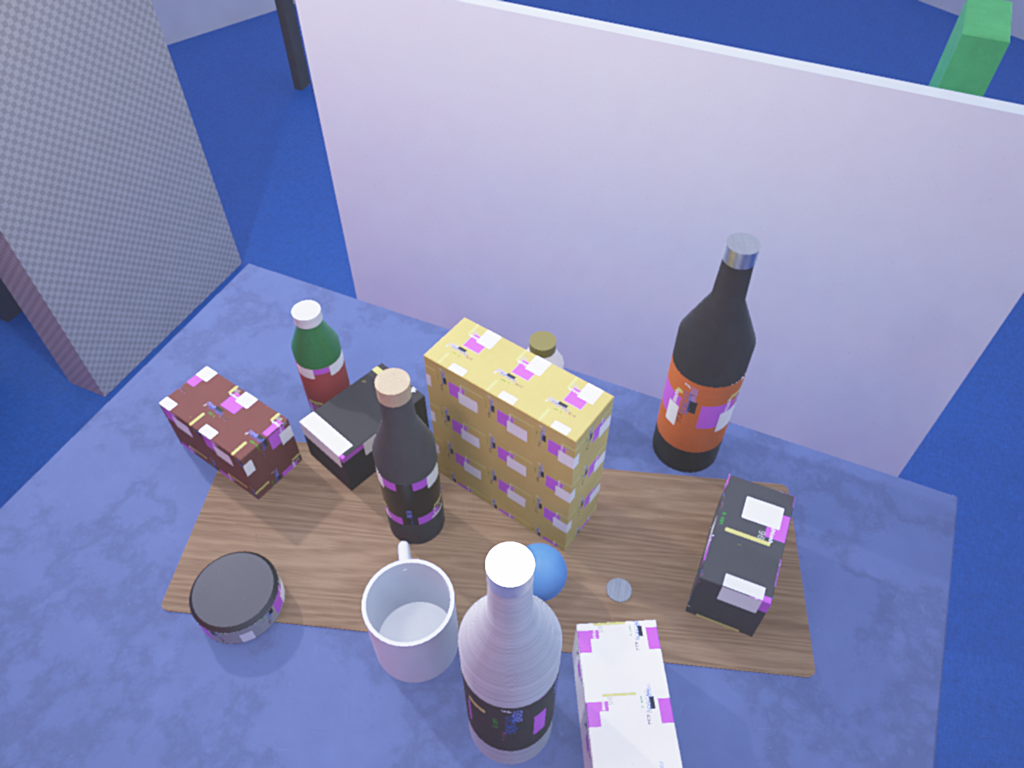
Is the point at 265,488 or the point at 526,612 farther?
the point at 265,488

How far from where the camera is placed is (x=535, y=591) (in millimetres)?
743

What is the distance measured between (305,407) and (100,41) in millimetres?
1215

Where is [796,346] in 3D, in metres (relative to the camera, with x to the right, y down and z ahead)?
(0.408, -0.054, 1.109)

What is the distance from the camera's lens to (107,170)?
1774mm

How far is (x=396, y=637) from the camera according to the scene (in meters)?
0.750

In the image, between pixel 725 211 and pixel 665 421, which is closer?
pixel 665 421

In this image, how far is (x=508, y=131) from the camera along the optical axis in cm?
105.4

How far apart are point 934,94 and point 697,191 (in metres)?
0.283

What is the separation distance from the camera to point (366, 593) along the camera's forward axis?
0.690 m

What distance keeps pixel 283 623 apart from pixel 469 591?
0.186 meters

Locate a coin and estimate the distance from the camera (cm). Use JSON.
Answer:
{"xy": [618, 590], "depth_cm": 78.4}

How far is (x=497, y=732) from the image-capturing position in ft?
2.023

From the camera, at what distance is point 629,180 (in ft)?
3.377

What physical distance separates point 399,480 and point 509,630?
0.247 m

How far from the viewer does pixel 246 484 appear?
84.4 cm

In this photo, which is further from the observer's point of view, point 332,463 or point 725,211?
point 725,211

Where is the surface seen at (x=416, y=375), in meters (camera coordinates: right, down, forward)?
(-0.120, -0.011, 0.977)
